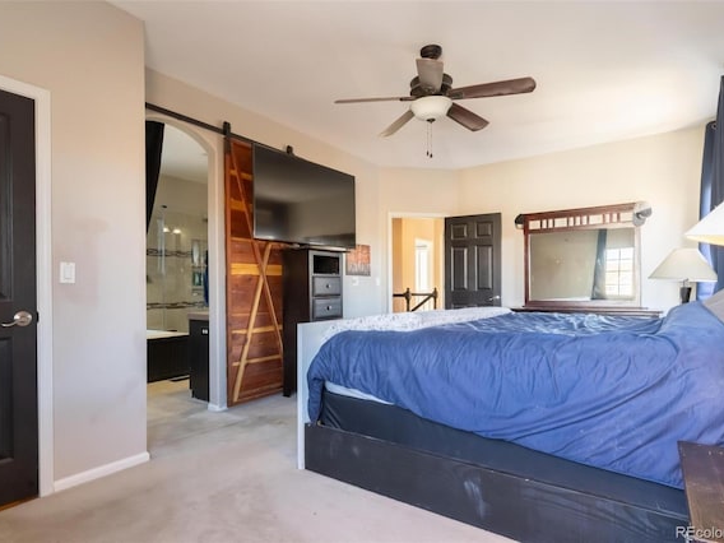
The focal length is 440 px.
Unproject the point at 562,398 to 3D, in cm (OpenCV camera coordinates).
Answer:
(76, 48, 167)

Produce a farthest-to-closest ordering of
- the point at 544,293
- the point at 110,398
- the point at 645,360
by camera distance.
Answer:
the point at 544,293, the point at 110,398, the point at 645,360

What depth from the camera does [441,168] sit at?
19.8ft

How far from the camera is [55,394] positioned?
2.22m

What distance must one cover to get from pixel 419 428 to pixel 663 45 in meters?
2.99

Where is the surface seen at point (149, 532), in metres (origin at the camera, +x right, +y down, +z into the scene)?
(-0.91, 1.11, 1.84)

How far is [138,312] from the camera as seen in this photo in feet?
8.61

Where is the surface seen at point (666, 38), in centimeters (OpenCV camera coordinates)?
(198, -152, 290)

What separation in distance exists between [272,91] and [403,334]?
2.55 m

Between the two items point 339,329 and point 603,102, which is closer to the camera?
point 339,329

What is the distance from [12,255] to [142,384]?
101cm

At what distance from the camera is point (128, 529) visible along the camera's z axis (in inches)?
73.2

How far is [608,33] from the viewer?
2842mm

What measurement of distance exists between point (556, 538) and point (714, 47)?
3275mm

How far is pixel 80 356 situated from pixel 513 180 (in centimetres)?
503

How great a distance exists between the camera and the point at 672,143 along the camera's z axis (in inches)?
180

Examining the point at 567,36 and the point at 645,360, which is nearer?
the point at 645,360

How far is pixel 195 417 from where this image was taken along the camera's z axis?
3489 mm

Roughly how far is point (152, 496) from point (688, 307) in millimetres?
2852

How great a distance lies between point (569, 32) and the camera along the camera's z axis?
2.83m

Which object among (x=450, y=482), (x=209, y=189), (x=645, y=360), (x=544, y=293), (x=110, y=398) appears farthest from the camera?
(x=544, y=293)

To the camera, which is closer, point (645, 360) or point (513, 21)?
point (645, 360)

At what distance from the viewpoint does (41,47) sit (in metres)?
2.22
